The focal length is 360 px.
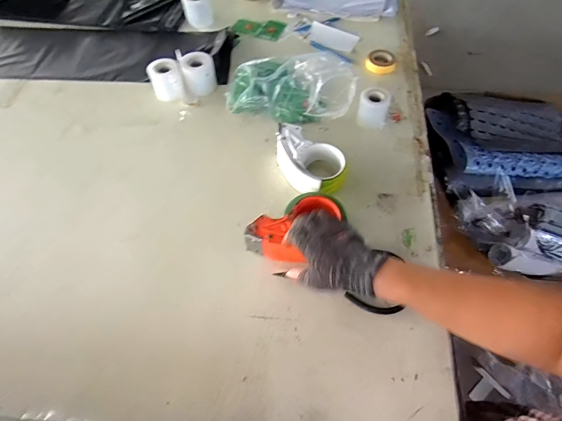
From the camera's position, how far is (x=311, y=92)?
713 mm

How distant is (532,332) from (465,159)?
0.73 m

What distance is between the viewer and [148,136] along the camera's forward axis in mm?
696

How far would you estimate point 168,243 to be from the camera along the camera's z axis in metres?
0.61

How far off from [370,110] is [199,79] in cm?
36.2

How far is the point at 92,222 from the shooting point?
0.60 metres

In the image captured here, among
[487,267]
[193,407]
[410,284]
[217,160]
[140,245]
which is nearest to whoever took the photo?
[410,284]

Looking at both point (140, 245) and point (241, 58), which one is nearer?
point (140, 245)

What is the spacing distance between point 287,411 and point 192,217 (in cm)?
34.0

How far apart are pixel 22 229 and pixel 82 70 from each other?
420 millimetres

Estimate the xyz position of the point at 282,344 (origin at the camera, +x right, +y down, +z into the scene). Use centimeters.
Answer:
(0.3, 19.6, 52.5)

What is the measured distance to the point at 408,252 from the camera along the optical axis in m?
0.59

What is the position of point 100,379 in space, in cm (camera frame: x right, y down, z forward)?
(-24.4, 23.0, 50.3)

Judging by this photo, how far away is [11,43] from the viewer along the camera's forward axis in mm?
862

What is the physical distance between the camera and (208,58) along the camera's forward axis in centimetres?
75.4

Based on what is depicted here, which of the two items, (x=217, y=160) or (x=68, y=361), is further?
(x=217, y=160)

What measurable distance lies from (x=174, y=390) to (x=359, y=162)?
0.48 m

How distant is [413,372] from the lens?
19.33 inches

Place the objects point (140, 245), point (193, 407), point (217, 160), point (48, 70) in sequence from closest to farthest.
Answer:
point (193, 407)
point (140, 245)
point (217, 160)
point (48, 70)

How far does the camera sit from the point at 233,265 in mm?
591

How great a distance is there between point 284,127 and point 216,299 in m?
0.33

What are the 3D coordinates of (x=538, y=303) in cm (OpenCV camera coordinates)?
(26.5, 9.6, 34.9)

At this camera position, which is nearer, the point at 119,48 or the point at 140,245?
the point at 140,245
